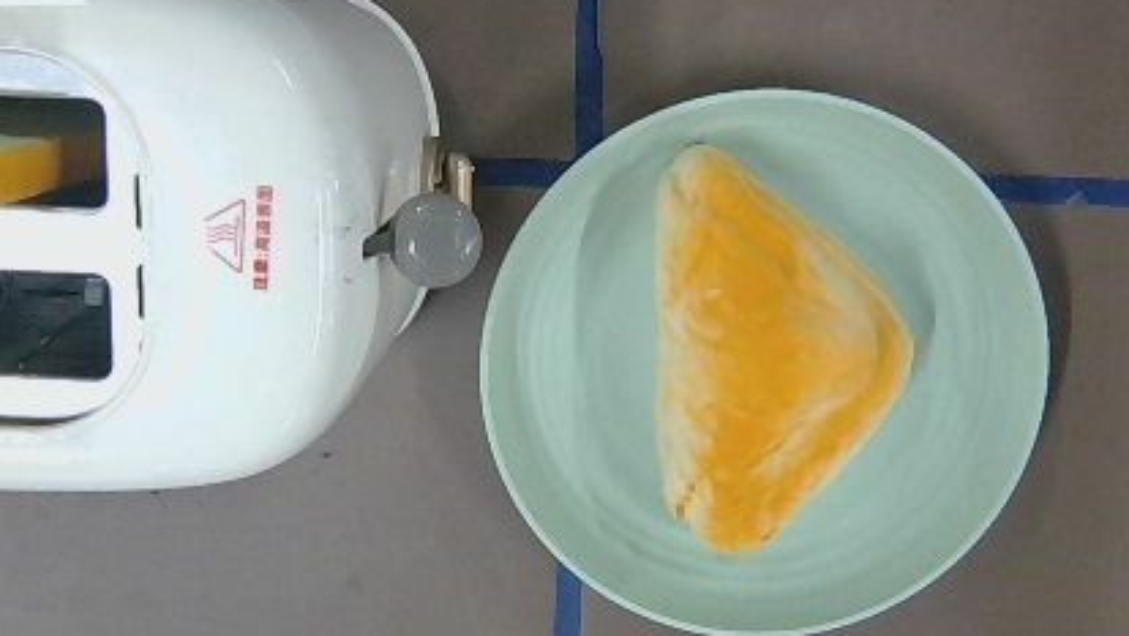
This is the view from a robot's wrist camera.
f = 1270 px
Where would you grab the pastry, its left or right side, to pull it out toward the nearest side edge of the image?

Right

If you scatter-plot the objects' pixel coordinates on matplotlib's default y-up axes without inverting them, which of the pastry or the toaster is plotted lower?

The toaster

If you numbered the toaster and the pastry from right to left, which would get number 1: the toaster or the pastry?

The pastry

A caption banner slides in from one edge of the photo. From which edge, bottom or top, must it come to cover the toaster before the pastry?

Top

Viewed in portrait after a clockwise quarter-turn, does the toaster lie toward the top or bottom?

Top

